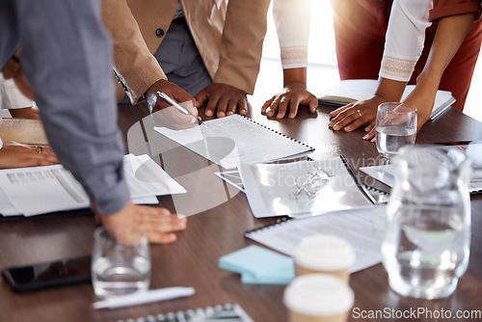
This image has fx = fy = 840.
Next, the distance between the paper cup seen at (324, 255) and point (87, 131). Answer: 1.2 ft
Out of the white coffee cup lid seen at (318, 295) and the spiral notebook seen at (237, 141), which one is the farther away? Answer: the spiral notebook
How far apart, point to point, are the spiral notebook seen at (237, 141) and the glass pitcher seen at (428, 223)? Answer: 2.5 ft
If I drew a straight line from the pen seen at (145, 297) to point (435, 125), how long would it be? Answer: 3.4 ft
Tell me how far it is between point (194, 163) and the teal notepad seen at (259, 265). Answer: 1.7 ft
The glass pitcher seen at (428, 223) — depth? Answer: 3.8 ft
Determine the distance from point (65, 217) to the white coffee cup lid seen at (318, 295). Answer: 2.0 ft
